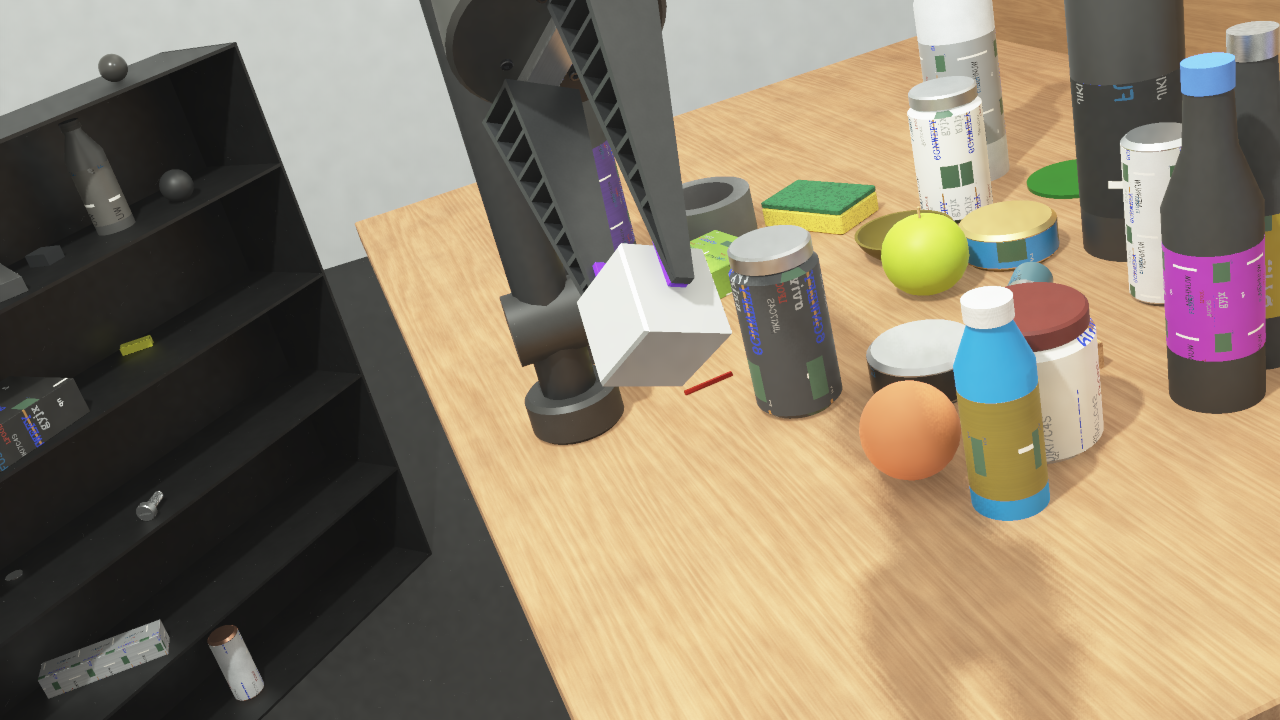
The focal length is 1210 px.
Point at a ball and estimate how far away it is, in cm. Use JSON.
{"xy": [910, 430], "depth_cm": 78.1}
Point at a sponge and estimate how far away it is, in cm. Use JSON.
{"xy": [821, 206], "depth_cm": 122.9}
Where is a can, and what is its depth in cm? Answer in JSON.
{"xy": [1010, 235], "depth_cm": 104.6}
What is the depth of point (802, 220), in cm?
124.8
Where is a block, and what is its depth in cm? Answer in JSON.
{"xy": [651, 320], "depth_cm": 36.7}
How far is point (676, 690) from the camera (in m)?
0.693
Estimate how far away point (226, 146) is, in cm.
210.4
